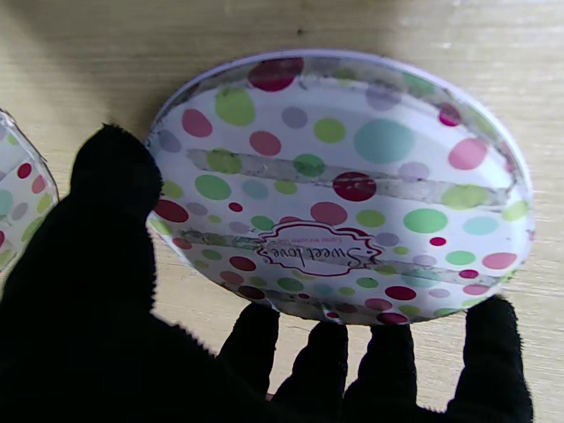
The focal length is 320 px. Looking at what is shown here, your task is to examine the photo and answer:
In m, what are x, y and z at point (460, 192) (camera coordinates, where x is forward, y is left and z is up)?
(0.078, -0.043, 0.004)

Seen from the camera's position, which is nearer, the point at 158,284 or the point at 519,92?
the point at 519,92

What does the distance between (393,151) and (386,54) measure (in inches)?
0.85

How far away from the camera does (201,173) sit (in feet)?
0.29

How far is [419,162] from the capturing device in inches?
2.92

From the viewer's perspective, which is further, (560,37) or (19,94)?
(19,94)

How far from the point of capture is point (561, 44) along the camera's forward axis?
0.07m

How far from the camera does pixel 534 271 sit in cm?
12.2

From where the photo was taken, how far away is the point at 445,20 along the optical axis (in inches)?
2.58

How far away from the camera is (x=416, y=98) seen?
0.07 metres

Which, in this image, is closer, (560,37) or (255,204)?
(560,37)

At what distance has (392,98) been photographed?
0.07 meters

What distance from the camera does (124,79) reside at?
90mm

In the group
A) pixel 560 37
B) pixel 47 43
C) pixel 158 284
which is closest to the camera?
pixel 560 37

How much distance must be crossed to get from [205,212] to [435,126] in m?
0.07

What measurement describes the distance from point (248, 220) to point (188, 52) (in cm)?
4.9

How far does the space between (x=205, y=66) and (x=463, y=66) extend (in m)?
0.06

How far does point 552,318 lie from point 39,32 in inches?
8.59

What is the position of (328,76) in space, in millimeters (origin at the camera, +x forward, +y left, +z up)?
(67, -9, 28)

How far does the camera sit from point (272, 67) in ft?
0.23

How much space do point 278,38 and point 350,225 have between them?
52 millimetres

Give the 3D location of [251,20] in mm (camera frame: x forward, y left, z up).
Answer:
(72, 7, 43)

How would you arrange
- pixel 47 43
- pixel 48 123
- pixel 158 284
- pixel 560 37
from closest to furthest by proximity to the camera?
pixel 560 37, pixel 47 43, pixel 48 123, pixel 158 284
